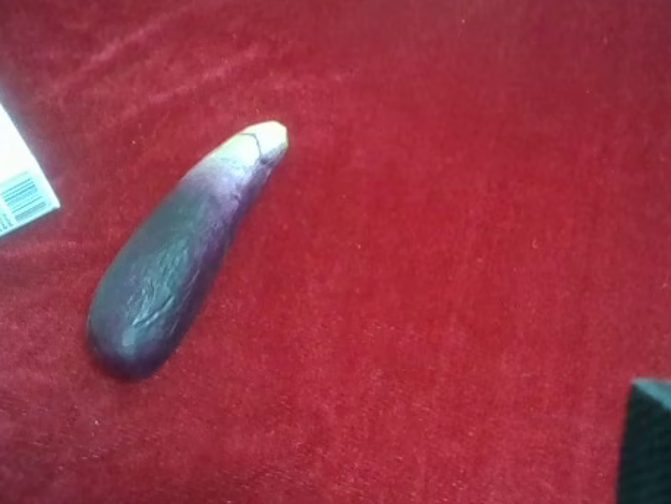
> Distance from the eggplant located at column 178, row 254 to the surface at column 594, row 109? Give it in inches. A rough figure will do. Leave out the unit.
9
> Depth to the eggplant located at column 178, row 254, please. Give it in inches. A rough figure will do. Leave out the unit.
16
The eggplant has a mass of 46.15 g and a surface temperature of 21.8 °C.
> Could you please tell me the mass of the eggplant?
46.15 g
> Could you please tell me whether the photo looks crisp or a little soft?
A little soft and grainy
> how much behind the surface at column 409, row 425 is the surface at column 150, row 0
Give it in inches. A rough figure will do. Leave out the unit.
7
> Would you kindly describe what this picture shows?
A purple eggplant with a pale end lies on a red cloth, with part of a white item bearing a barcode at the left edge and a dark object at the lower right.
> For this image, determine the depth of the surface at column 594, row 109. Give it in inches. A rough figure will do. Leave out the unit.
19
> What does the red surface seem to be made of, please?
It seems to be made of a soft, velvety fabric.
